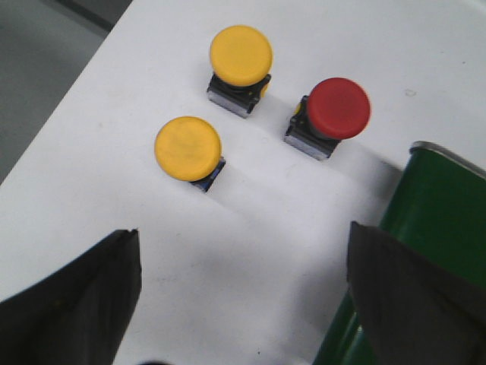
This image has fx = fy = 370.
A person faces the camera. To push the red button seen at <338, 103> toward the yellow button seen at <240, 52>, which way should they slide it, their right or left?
right
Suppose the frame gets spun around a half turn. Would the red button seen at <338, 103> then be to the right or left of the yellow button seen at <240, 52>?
left
